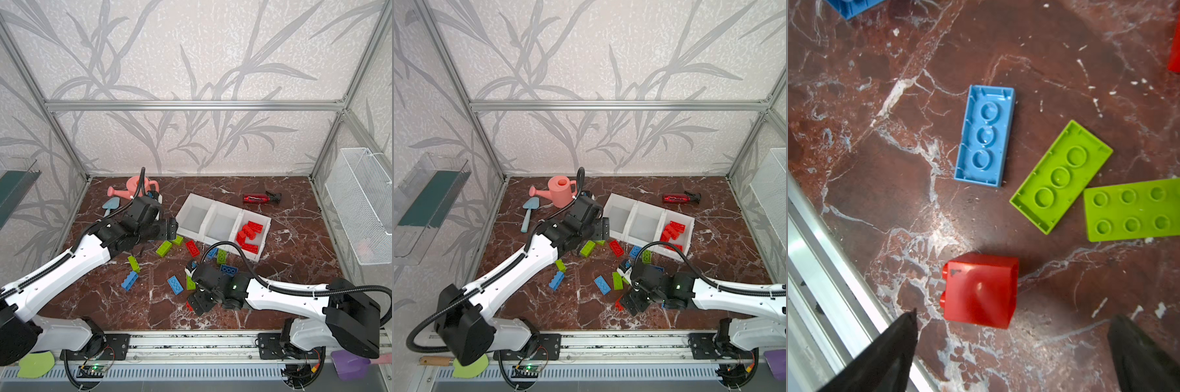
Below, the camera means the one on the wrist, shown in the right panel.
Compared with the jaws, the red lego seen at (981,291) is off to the left.
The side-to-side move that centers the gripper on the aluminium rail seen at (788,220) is one hundred ninety millimetres left.
